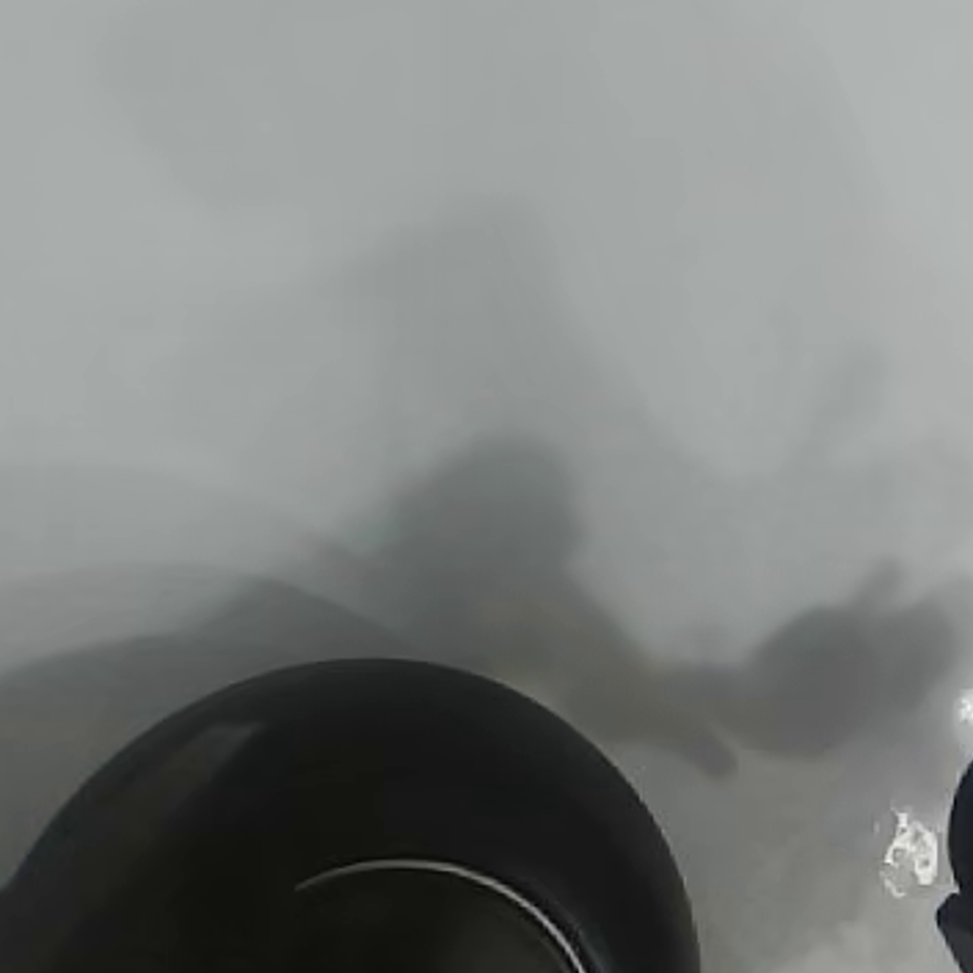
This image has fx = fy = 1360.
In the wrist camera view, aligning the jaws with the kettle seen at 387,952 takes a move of 2in left and 4in down.
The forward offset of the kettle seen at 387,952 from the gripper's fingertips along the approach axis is 4in.
